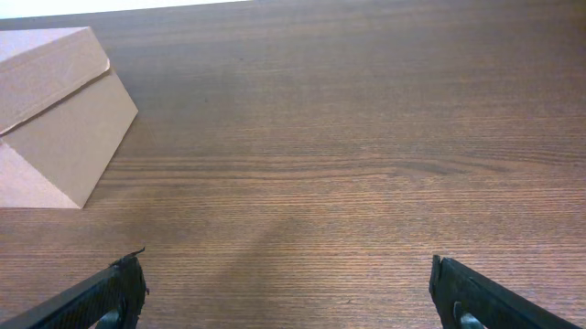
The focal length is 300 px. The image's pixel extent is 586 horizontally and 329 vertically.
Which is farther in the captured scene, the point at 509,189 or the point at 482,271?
the point at 509,189

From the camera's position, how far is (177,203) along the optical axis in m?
0.26

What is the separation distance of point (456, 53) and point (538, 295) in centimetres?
30.6

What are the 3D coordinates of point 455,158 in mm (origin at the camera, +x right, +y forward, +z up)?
(152, 272, 4)

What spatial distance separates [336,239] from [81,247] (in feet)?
0.68

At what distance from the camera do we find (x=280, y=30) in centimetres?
46.0

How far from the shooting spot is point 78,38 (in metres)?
0.25

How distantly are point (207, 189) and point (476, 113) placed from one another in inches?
11.19

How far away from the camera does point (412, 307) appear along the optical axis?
0.637ft

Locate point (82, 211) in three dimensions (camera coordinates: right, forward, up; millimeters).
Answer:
(-185, 262, -43)

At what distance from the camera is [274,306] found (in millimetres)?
200

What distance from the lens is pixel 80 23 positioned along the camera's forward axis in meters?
0.53

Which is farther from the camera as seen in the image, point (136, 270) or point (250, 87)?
point (250, 87)

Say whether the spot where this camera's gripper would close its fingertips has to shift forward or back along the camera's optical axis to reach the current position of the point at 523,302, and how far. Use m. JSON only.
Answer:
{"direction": "back", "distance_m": 0.030}

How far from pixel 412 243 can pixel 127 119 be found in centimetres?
31.3

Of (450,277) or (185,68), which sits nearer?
(450,277)

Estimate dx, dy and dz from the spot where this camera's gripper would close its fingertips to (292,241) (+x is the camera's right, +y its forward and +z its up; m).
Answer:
(0.002, 0.136, -0.026)

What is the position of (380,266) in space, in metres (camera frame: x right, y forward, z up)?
(0.065, 0.213, -0.074)

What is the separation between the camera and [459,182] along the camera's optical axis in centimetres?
25.6

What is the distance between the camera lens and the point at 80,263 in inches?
9.05

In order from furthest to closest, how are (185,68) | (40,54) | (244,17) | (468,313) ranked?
(244,17), (185,68), (40,54), (468,313)

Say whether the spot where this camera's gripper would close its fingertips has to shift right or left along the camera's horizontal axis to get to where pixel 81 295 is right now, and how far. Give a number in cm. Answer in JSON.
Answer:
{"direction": "left", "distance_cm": 4.7}

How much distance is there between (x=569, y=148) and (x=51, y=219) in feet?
1.55

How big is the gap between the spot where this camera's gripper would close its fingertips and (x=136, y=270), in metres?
0.05

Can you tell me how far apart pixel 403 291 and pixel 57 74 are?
307mm

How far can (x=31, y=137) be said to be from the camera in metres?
0.21

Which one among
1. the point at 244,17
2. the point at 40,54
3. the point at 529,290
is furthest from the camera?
the point at 244,17
